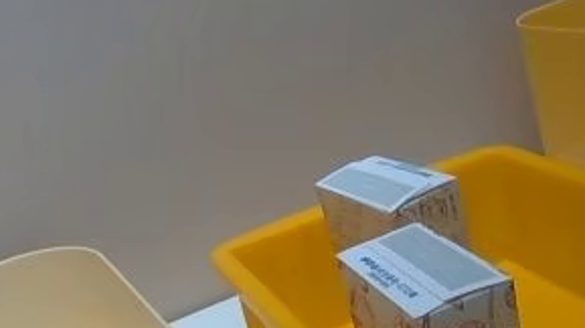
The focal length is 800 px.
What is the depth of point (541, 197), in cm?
41.3
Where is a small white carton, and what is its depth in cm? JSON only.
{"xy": [375, 197], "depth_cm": 33.9}
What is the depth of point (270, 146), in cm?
50.6
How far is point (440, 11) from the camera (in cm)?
52.0
